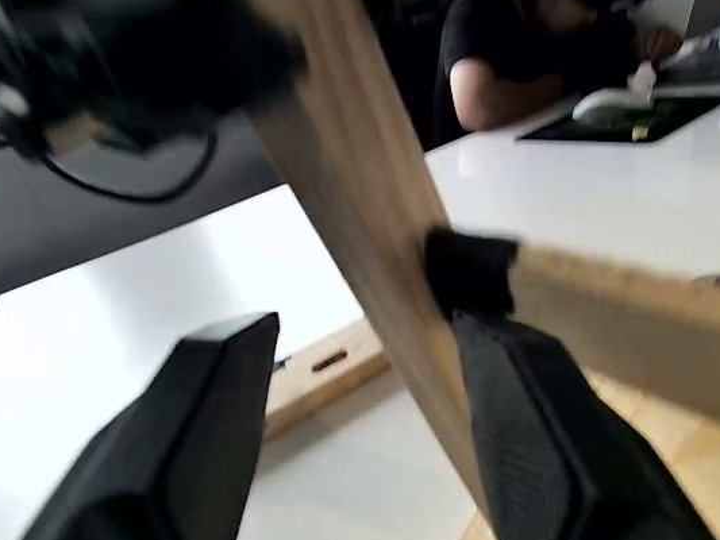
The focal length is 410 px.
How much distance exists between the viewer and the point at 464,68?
2.829 ft

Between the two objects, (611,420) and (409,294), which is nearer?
(611,420)

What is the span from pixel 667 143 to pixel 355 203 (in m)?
0.597

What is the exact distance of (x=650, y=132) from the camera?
0.598m

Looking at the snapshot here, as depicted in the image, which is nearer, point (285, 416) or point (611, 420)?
point (611, 420)

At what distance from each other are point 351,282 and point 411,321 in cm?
2.1

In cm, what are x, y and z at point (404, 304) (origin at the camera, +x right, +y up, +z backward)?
(1.3, -1.0, -12.0)

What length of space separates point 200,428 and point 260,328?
0.097 feet

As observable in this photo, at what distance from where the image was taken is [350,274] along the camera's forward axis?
4.71 inches

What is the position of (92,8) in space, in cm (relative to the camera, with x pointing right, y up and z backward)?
(-5.7, 5.5, -9.2)

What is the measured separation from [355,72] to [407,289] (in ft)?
0.200

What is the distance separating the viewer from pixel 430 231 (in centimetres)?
13.3

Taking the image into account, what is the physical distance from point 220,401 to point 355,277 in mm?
62

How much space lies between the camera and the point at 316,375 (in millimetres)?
281

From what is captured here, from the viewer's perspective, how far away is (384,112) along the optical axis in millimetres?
126

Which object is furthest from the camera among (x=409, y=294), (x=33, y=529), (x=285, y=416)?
(x=285, y=416)

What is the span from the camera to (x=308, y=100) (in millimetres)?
102

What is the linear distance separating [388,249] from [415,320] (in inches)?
0.91

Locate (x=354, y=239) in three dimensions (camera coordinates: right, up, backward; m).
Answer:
(-0.001, 0.008, -0.114)

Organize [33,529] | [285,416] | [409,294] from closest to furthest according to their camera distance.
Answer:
[33,529] → [409,294] → [285,416]

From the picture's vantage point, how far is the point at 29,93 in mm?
113

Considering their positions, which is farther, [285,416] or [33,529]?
[285,416]

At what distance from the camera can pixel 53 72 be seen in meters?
0.102
